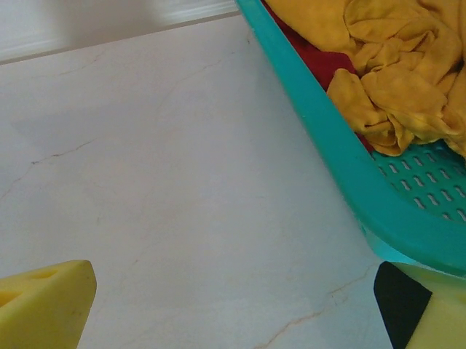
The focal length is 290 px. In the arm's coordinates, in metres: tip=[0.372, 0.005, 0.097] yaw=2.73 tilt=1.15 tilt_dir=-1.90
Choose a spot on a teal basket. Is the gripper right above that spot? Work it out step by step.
Teal basket: pixel (328, 131)
Spot straight below the gripper: (261, 328)
Gap right in the image ≈ 0.044 m
Gap up in the image ≈ 0.072 m
Image right, in the arm's axes = (cos(yaw), sin(yaw)) = (cos(2.73), sin(2.73)) = (-0.916, 0.400)
Image up, in the arm's axes = (-sin(yaw), cos(yaw)) = (-0.400, -0.916)
Move = gap right · image right + gap up · image up = 0.044 · (-0.916, 0.400) + 0.072 · (-0.400, -0.916) = (-0.069, -0.048) m
Target = tip + move = (0.372, 0.005) + (-0.069, -0.048) = (0.303, -0.043) m
Distance to move = √((-0.069)² + (-0.048)²) = 0.084 m
Lined up (within 0.02 m)? 0.084 ≥ 0.02, so no
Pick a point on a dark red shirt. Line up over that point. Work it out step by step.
Dark red shirt: pixel (328, 62)
Spot straight below the gripper: (261, 328)
Gap right in the image ≈ 0.066 m
Gap up in the image ≈ 0.174 m
Image right, in the arm's axes = (cos(yaw), sin(yaw)) = (cos(2.73), sin(2.73)) = (-0.916, 0.400)
Image up, in the arm's axes = (-sin(yaw), cos(yaw)) = (-0.400, -0.916)
Move = gap right · image right + gap up · image up = 0.066 · (-0.916, 0.400) + 0.174 · (-0.400, -0.916) = (-0.130, -0.133) m
Target = tip + move = (0.372, 0.005) + (-0.130, -0.133) = (0.242, -0.128) m
Distance to move = √((-0.130)² + (-0.133)²) = 0.186 m
Lined up before moving (within 0.02 m)? 0.186 ≥ 0.02, so no
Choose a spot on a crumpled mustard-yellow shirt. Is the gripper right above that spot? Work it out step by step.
Crumpled mustard-yellow shirt: pixel (393, 65)
Spot straight below the gripper: (261, 328)
Gap right in the image ≈ 0.108 m
Gap up in the image ≈ 0.156 m
Image right, in the arm's axes = (cos(yaw), sin(yaw)) = (cos(2.73), sin(2.73)) = (-0.916, 0.400)
Image up, in the arm's axes = (-sin(yaw), cos(yaw)) = (-0.400, -0.916)
Move = gap right · image right + gap up · image up = 0.108 · (-0.916, 0.400) + 0.156 · (-0.400, -0.916) = (-0.161, -0.100) m
Target = tip + move = (0.372, 0.005) + (-0.161, -0.100) = (0.211, -0.095) m
Distance to move = √((-0.161)² + (-0.100)²) = 0.190 m
Lined up (within 0.02 m)? 0.190 ≥ 0.02, so no
